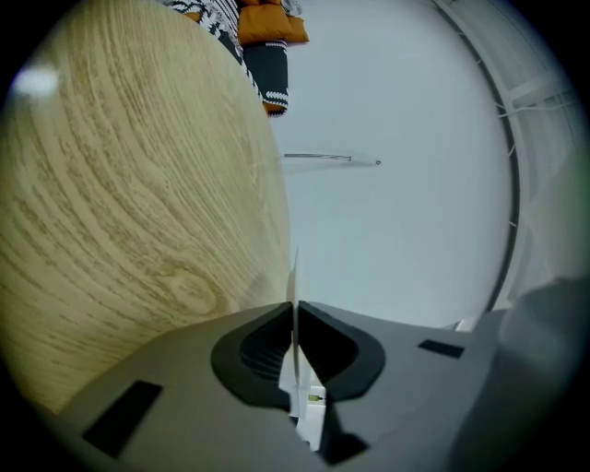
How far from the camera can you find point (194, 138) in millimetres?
81

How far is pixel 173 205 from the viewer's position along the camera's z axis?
0.236 feet

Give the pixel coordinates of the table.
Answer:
(139, 204)

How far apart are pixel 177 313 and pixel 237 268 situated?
0.083 metres

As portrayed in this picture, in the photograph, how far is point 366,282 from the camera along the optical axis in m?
0.774

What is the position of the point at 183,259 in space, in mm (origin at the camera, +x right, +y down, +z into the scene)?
(-76, 17, 80)

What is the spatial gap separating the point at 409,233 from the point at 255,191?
33.69 inches

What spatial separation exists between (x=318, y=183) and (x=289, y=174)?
16.3cm

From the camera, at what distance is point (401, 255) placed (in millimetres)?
701

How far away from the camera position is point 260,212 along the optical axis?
222mm

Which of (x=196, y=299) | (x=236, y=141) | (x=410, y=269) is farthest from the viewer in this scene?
(x=410, y=269)

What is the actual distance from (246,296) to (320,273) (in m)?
0.697

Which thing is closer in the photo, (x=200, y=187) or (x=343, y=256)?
(x=200, y=187)

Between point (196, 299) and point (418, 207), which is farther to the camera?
point (418, 207)

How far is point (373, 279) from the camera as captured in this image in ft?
2.499

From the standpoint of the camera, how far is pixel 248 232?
17.9 cm

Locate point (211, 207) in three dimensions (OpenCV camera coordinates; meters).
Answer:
(-0.073, -0.024, 0.110)

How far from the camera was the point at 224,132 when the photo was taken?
0.116 meters
